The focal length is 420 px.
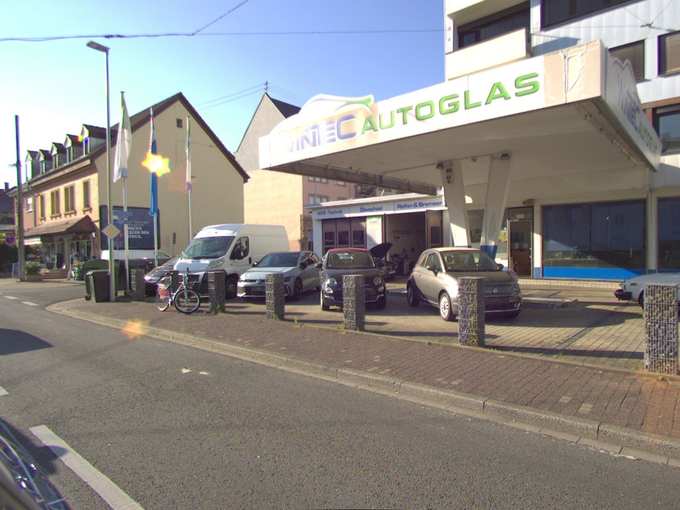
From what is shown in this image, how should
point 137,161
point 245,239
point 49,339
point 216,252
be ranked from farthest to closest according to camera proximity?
point 137,161, point 216,252, point 245,239, point 49,339

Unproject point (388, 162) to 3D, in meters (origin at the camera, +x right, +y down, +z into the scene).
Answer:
(1.43, -2.64, 12.43)

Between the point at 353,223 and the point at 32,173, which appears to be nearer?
the point at 353,223

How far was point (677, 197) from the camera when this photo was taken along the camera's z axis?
1326cm

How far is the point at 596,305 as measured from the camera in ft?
34.6

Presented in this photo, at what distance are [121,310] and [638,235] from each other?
16.7 m

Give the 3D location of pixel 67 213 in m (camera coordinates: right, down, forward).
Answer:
(-19.76, -2.90, 31.71)

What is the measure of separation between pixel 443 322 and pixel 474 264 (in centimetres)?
160

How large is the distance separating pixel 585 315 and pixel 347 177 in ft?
25.7

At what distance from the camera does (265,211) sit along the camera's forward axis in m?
45.0

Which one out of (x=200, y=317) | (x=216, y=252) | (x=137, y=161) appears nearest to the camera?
(x=200, y=317)

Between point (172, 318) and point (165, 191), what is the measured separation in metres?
23.4

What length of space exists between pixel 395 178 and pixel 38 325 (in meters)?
11.0

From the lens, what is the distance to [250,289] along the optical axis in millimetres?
12145

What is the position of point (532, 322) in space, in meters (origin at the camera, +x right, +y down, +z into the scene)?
(3.81, 1.30, 8.21)

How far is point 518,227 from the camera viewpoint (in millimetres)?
21632

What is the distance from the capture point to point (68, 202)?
3208 cm

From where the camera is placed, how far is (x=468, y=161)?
41.1ft

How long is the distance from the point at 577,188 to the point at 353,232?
1153 centimetres

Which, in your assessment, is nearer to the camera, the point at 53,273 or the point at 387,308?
the point at 387,308

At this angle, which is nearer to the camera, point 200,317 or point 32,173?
point 200,317

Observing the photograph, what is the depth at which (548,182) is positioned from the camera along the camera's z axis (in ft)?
50.0

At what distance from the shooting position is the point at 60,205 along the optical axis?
3310 centimetres
